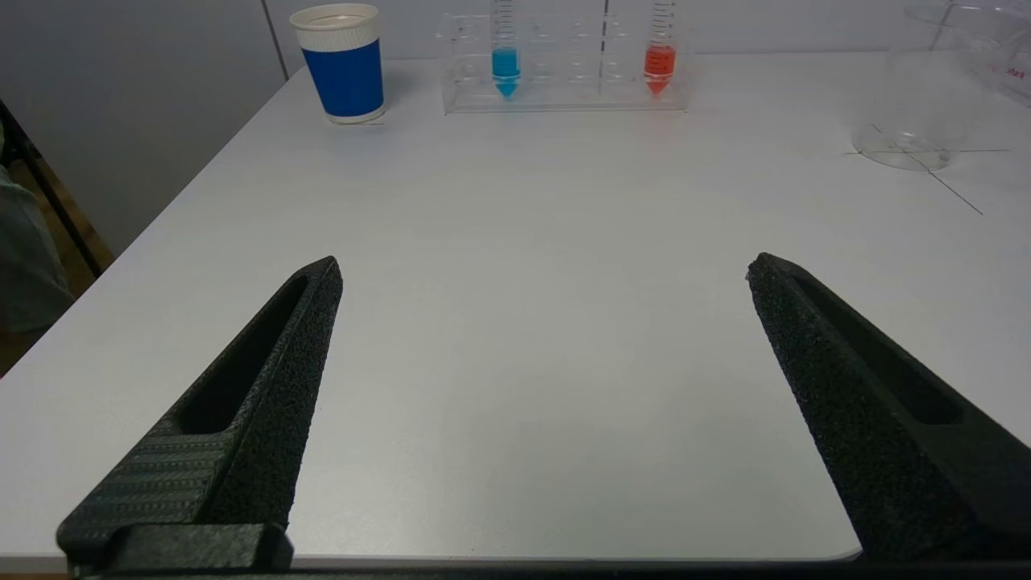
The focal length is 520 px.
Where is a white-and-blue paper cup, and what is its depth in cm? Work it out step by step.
Pixel: (338, 26)
Edges: (308, 66), (380, 61)
Span in the image = √((380 − 308)² + (66 − 61)²) = 72 px
Actual span ≈ 6.3 cm
Depth = focal length × actual span / span in the image = 520 × 6.3 / 72 = 45.5 cm
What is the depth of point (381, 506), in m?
0.218
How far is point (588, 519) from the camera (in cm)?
21.1
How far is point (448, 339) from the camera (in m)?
0.287
